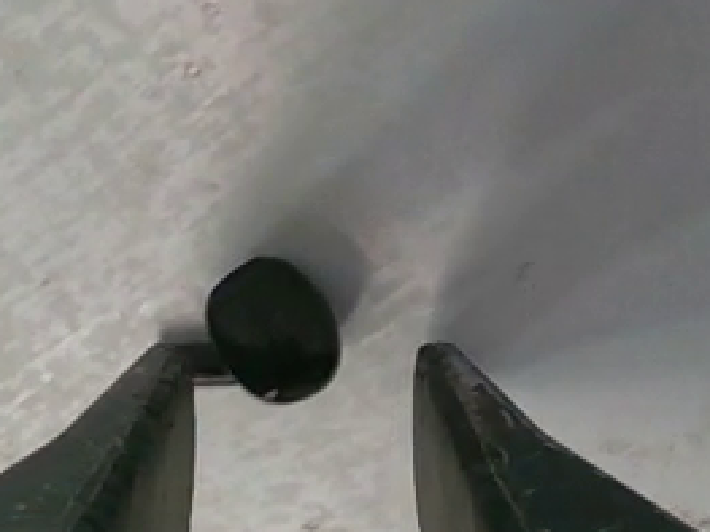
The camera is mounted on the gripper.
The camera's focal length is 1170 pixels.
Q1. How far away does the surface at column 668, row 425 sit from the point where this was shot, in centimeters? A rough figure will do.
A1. 15

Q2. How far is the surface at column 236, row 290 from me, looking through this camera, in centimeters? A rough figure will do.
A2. 15

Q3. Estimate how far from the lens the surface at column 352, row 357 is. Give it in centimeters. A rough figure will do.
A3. 15

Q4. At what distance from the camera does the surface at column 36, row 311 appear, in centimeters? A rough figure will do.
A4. 16

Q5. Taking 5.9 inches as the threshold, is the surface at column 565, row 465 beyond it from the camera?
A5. no

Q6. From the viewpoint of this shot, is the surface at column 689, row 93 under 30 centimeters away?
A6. yes

